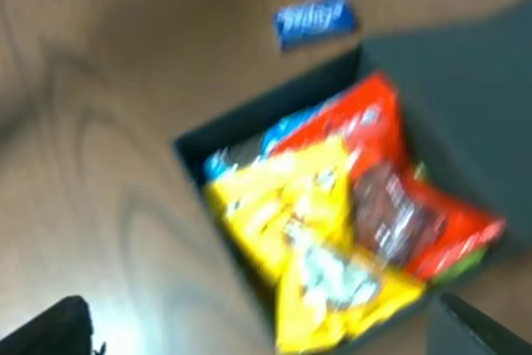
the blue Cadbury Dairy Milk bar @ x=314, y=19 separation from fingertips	43 centimeters.
